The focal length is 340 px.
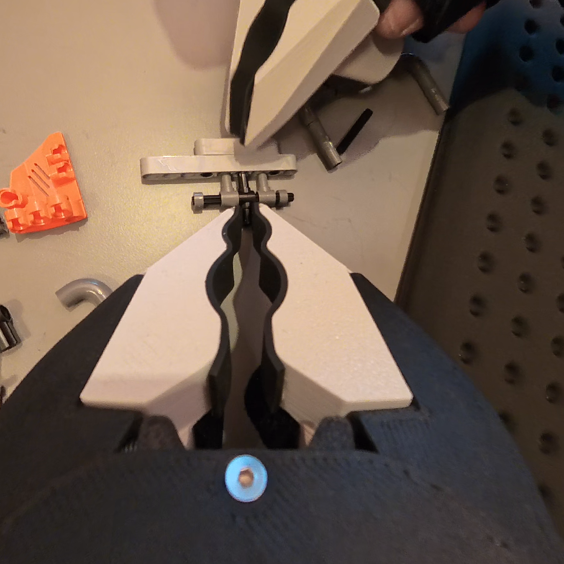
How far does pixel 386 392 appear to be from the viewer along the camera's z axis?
70 mm

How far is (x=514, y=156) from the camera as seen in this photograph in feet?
0.595

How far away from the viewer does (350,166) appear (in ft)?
0.566

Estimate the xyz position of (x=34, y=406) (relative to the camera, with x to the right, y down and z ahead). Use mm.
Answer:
(-46, 22, 61)

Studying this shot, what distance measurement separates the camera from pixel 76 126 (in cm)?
13.0

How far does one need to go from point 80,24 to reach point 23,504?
0.180m

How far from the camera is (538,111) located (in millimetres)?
190

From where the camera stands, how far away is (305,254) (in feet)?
0.341

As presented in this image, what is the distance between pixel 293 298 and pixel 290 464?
0.041 metres

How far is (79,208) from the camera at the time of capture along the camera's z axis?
12.3cm

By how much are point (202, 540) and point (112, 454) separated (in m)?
0.021

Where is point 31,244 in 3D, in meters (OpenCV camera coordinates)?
(-0.099, -0.016, 0.122)

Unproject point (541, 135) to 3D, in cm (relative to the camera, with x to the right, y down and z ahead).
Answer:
(13.8, -8.1, 18.9)

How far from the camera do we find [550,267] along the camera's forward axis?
18.0 cm

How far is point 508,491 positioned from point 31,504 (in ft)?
0.228

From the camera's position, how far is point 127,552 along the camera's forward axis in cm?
4.5

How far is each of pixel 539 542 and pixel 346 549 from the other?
2.8 centimetres
